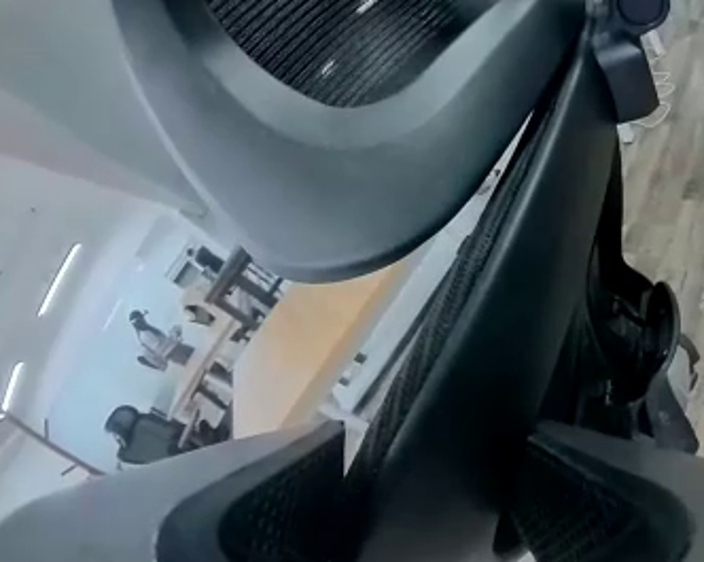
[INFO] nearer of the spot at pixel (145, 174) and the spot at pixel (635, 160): the spot at pixel (635, 160)
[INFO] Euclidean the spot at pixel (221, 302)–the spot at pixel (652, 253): 1.977 m
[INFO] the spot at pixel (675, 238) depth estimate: 0.810 m
